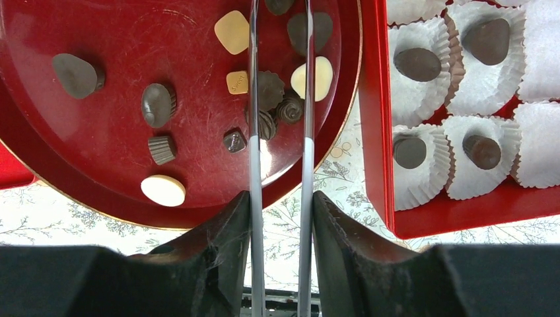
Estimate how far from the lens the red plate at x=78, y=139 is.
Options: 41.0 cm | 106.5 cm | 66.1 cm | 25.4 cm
25.4 cm
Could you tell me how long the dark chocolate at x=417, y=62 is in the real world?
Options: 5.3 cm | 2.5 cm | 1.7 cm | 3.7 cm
3.7 cm
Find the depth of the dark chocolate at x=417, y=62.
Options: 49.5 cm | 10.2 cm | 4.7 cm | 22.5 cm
22.5 cm
